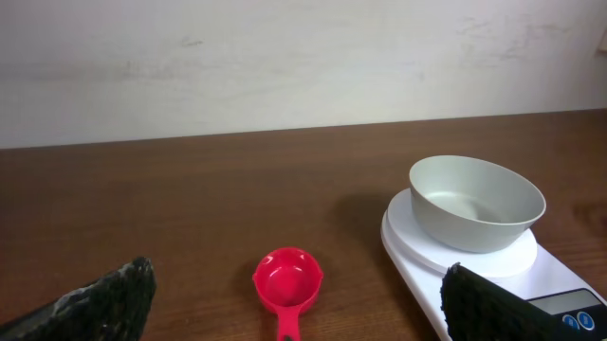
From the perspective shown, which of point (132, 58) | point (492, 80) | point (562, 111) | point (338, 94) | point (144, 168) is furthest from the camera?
point (562, 111)

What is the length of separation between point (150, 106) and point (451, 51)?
1.968 feet

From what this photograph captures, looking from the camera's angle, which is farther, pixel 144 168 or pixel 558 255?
pixel 144 168

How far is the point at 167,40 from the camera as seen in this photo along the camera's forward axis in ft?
1.697

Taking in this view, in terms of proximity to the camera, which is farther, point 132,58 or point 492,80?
point 492,80

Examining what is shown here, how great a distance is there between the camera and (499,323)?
72 mm

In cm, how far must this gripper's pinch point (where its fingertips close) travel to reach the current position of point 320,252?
24.4

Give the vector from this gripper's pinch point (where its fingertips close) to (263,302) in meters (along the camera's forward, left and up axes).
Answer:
(0.173, 0.035, -0.082)

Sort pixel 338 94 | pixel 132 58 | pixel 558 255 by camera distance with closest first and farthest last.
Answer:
pixel 558 255 → pixel 132 58 → pixel 338 94

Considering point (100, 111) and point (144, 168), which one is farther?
point (100, 111)

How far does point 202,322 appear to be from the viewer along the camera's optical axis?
0.857 ft

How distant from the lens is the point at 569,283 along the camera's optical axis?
0.896 ft

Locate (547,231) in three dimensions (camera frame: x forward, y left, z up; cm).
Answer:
(36.6, -29.3, -7.3)

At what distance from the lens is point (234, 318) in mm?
265

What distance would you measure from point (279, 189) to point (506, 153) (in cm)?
41.2

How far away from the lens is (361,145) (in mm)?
567

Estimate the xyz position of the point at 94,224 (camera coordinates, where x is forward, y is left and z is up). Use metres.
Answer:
(0.370, 0.254, -0.064)

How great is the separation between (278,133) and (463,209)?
373 mm

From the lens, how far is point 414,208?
30.0 cm

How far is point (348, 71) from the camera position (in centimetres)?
60.3

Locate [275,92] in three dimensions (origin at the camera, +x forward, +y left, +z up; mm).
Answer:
(594, 55, 152)

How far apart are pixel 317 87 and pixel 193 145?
25.9 centimetres

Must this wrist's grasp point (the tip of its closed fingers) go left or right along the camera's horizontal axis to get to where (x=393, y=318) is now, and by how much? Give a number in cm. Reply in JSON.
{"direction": "right", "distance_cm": 7.8}

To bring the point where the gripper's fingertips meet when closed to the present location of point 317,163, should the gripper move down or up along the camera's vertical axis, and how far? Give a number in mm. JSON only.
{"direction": "up", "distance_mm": 46}

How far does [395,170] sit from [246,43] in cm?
33.9

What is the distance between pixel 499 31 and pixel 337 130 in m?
0.388

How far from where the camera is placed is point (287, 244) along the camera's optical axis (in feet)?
1.128
